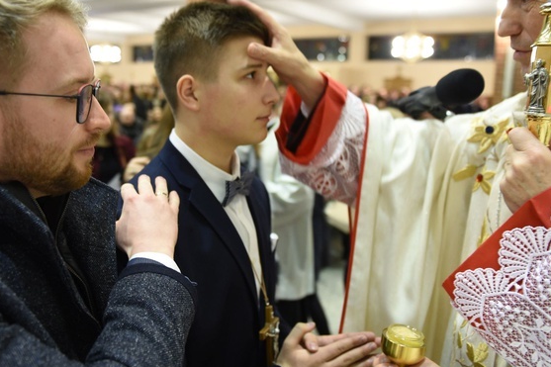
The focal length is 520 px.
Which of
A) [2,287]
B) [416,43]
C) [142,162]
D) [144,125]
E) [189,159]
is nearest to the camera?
[2,287]

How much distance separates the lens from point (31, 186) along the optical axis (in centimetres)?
101

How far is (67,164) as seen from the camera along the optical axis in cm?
102

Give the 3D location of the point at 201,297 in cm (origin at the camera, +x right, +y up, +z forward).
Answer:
(-19, -29, 136)

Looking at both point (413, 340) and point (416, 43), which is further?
point (416, 43)

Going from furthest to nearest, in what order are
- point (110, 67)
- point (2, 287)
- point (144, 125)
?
point (110, 67)
point (144, 125)
point (2, 287)

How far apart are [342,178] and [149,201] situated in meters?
0.74

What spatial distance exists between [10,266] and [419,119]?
4.62 ft

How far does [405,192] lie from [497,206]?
0.27 meters

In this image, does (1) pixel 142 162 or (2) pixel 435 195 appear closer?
(2) pixel 435 195

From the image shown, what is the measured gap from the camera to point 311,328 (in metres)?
1.53

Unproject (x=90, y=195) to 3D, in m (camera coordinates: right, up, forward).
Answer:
(-0.44, -0.03, 1.22)

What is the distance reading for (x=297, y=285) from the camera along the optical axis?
351 cm

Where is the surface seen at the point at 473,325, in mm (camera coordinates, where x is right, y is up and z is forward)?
(428, -308, 1182)

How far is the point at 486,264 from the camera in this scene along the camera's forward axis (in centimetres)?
115

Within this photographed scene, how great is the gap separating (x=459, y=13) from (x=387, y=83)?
2682mm

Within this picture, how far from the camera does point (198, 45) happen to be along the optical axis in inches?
63.7

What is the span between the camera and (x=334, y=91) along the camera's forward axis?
5.43 ft

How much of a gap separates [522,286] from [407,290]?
21.2 inches

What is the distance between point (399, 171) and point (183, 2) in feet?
28.8

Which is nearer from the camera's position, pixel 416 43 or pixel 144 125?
pixel 144 125

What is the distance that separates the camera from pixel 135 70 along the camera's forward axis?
18.8m

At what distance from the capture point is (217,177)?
1.56m
